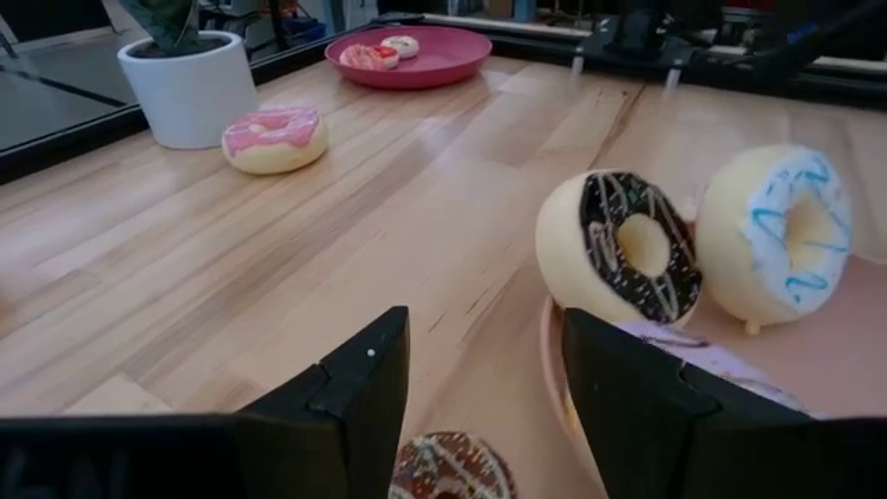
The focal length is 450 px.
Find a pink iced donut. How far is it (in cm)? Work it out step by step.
Pixel: (275, 137)
Opposite edges: (224, 148), (325, 133)
Apparent size = √((325 - 224)² + (148 - 133)²) = 102 px
Real size ≈ 7.7 cm
Distance = focal length · real size / apparent size = 450 · 7.7 / 102 = 34.0 cm
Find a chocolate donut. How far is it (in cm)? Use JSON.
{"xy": [448, 465], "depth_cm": 15.3}
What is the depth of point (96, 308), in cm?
24.1
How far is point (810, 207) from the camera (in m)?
0.194
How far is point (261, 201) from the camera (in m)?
0.321
